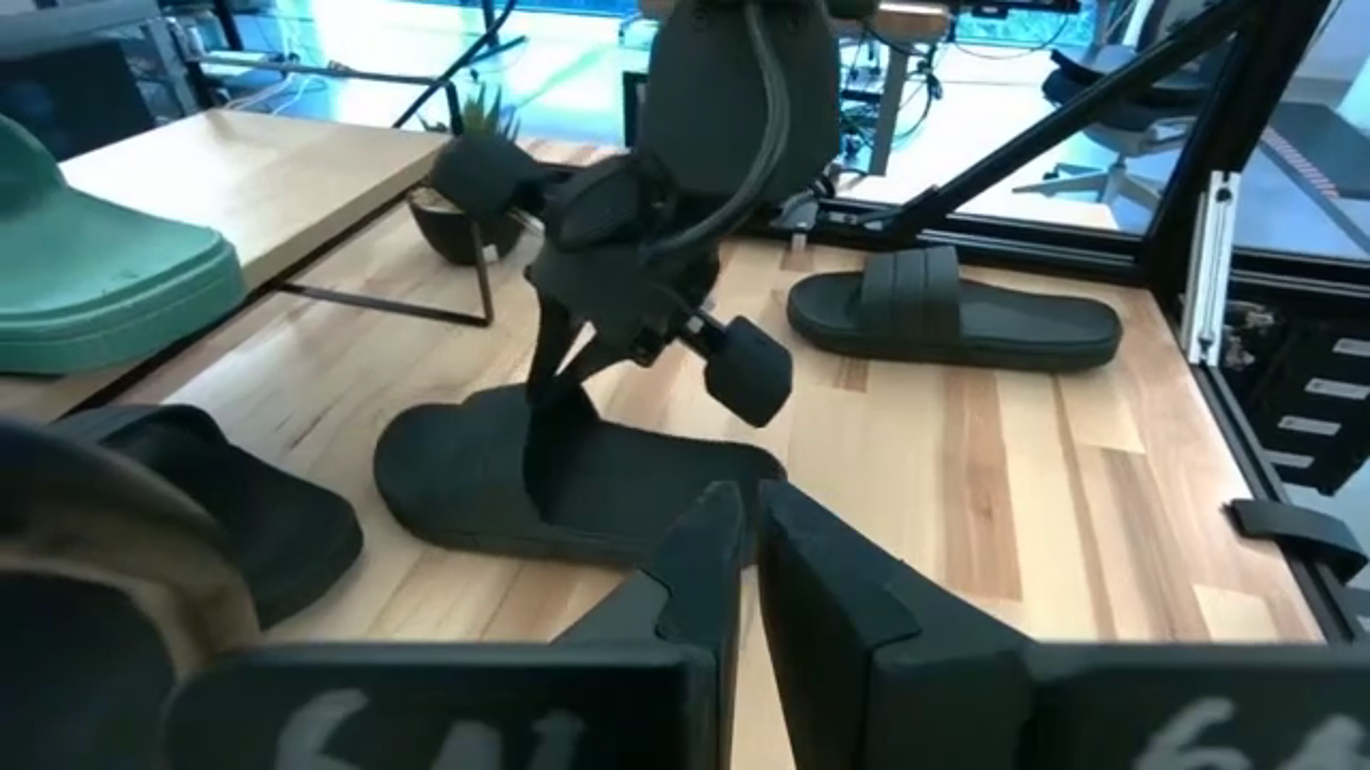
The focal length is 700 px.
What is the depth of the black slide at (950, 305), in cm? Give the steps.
Physical size ≈ 24.6 cm
Edges: (791, 293), (1117, 318)
Apparent size = √((1117 − 791)² + (318 − 293)²) = 327 px
Distance from the camera = focal length × physical size / apparent size = 700 × 24.6 / 327 = 52.7 cm
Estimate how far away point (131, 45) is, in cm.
301.5
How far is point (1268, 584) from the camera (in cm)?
36.4
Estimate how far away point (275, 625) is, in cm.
33.5
